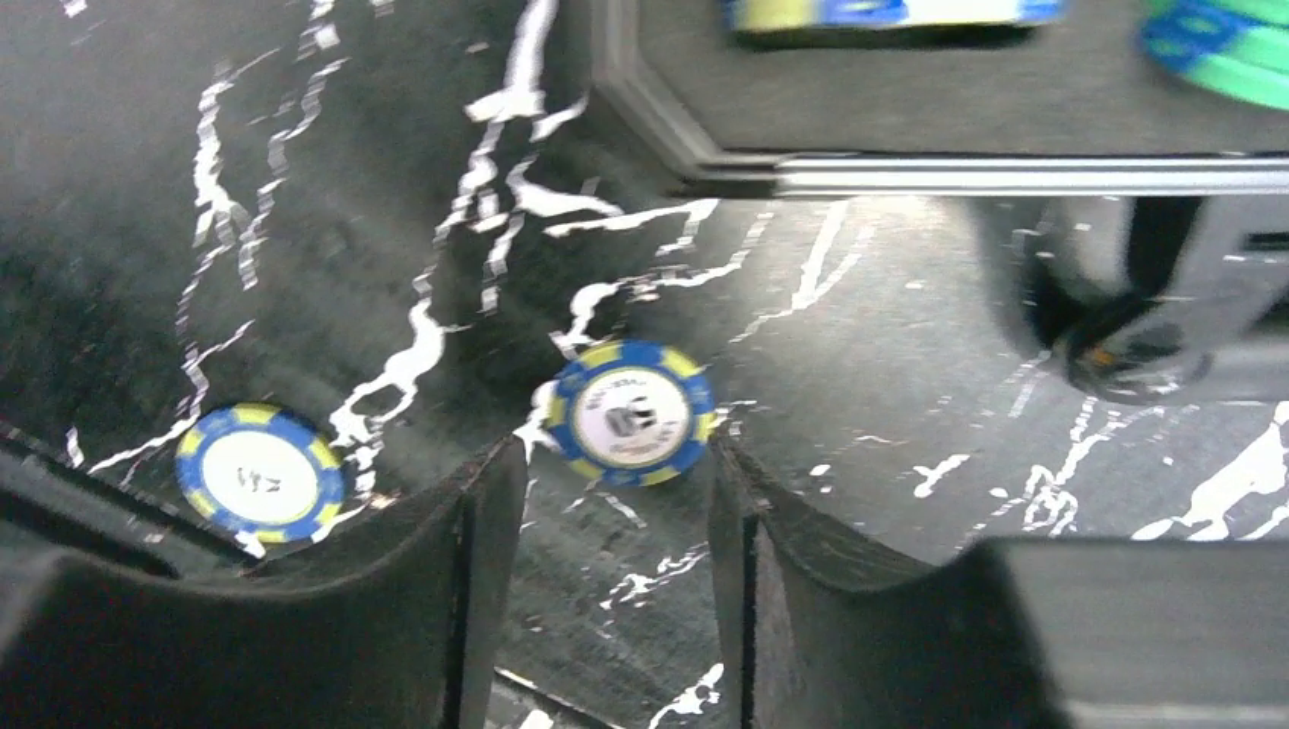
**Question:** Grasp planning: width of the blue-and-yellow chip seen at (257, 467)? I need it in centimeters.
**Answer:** 4 centimeters

